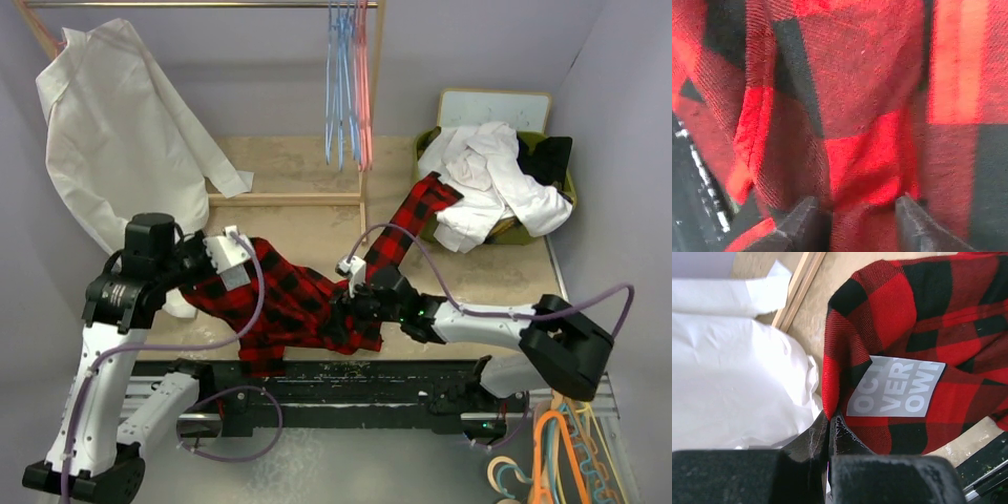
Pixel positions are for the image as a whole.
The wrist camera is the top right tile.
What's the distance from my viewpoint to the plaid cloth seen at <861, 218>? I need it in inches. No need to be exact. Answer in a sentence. The plaid cloth seen at <861, 218> sits 5 inches from the camera.
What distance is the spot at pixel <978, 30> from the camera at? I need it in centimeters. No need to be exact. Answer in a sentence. Looking through the camera, the spot at pixel <978, 30> is about 12 centimeters away.
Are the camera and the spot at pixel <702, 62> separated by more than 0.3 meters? No
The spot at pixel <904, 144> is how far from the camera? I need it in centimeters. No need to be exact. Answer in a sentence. Looking through the camera, the spot at pixel <904, 144> is about 14 centimeters away.
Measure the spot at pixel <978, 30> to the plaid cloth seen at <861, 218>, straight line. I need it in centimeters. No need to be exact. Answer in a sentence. The distance from the spot at pixel <978, 30> to the plaid cloth seen at <861, 218> is 7 centimeters.
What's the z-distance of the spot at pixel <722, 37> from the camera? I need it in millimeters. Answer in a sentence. The spot at pixel <722, 37> sits 140 millimeters from the camera.
